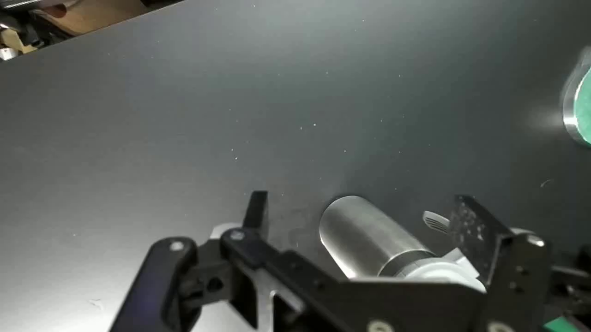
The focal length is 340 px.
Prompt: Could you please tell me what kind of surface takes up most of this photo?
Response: It is a smooth, dark grey surface, with a few small light specks on it.

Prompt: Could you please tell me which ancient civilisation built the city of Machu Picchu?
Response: Machu Picchu was built by the Inca civilisation in the fifteenth century.

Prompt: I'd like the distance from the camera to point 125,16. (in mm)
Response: 436

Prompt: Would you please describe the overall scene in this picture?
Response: A black gripper reaches in from the bottom of the photo over a smooth, dark surface. A silvery cylindrical object with a white part lies near its jaws, and a round object with green on it is partly visible at the right edge. Some other items can be seen past the surface in the top left corner.

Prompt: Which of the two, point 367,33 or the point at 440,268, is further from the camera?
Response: point 367,33

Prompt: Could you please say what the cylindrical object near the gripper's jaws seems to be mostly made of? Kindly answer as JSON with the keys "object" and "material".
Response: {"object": "cylindrical object", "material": "metal"}

